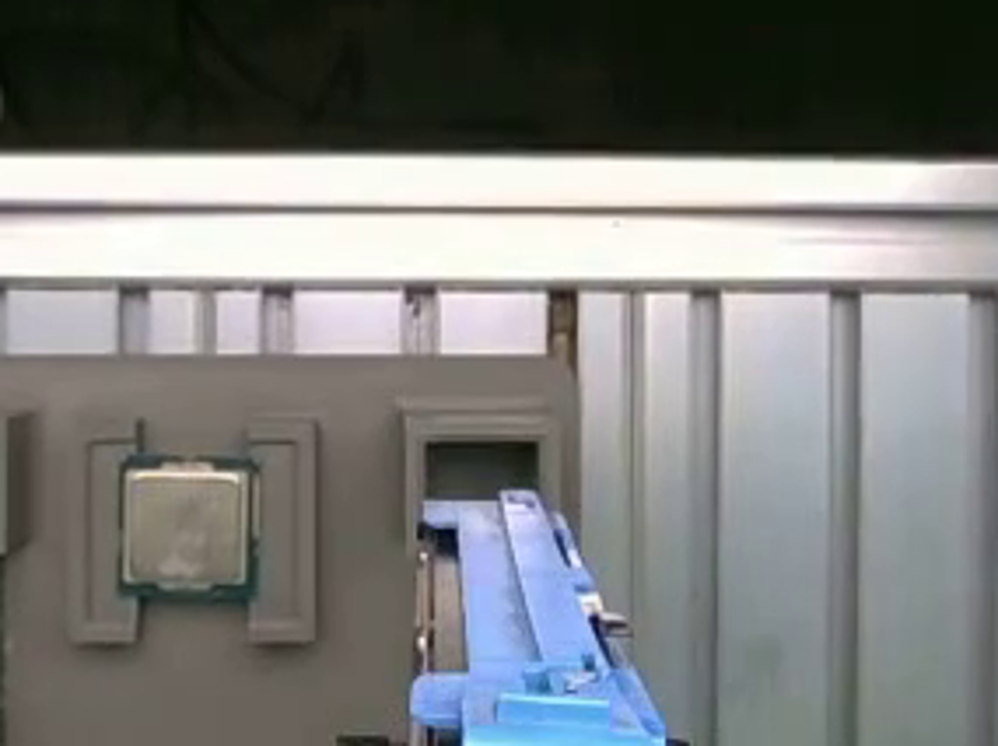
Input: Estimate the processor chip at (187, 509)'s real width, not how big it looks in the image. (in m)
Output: 0.034 m.
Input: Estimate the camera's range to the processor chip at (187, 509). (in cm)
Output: 36.6 cm.
